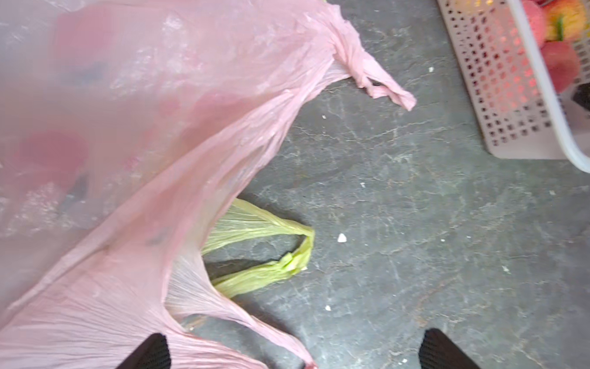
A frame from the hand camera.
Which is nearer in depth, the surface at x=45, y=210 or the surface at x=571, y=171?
the surface at x=45, y=210
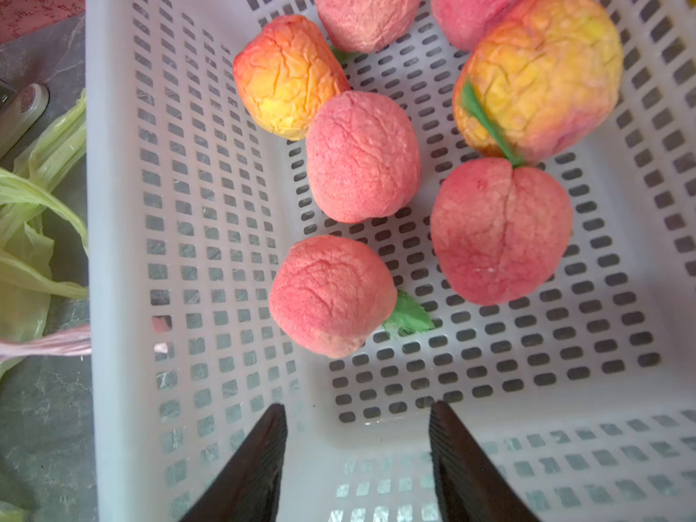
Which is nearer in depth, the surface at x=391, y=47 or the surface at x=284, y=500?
the surface at x=284, y=500
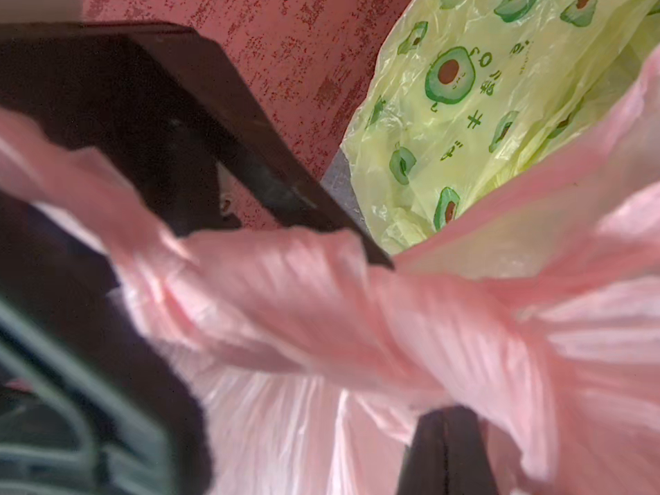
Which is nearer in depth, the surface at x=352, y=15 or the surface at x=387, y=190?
the surface at x=387, y=190
